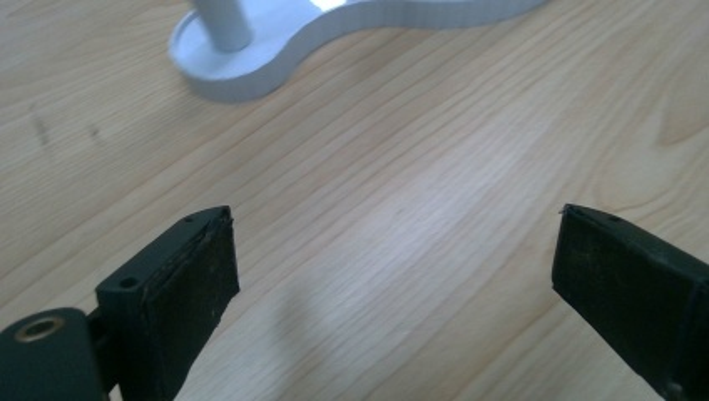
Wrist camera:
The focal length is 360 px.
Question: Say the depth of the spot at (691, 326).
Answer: around 61mm

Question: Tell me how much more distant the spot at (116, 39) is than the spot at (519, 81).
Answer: around 31mm

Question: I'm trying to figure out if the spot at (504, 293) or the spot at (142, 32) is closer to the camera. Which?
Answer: the spot at (504, 293)

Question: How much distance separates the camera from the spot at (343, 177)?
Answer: around 150mm

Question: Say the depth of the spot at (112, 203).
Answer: around 152mm

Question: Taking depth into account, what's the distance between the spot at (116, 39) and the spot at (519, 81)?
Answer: around 211mm

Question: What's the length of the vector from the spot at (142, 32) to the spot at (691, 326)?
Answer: around 248mm

